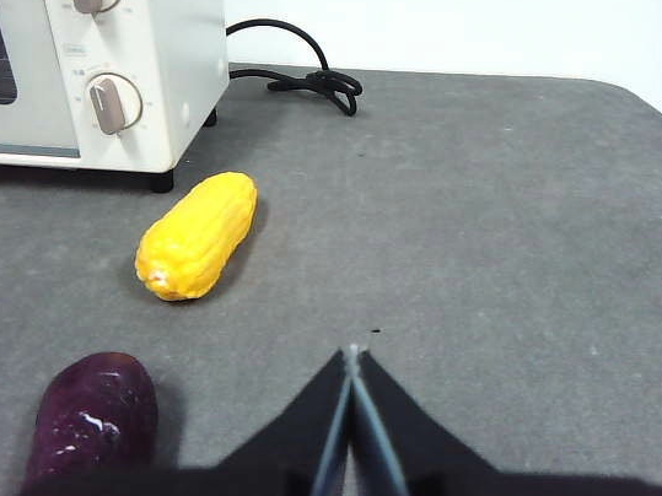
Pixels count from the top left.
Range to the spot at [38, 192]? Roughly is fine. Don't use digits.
Seventeen inches.
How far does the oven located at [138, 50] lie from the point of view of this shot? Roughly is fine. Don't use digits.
Fourteen inches.
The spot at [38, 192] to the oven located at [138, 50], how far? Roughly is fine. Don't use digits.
Six inches.
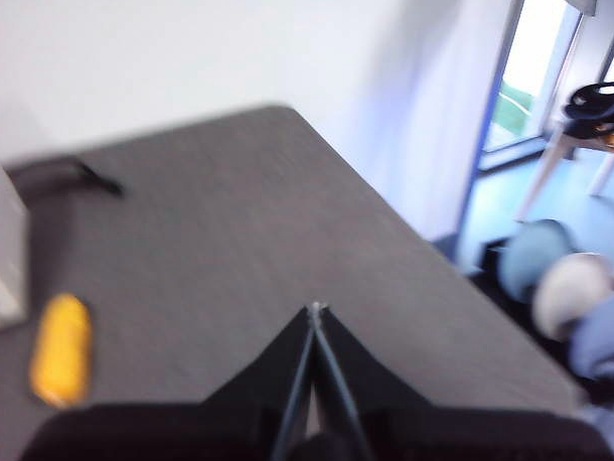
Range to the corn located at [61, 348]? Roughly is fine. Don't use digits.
Nineteen inches.
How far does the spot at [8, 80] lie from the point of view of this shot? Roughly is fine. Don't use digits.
Twenty-nine inches.
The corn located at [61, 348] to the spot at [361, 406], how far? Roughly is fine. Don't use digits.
Nineteen inches.
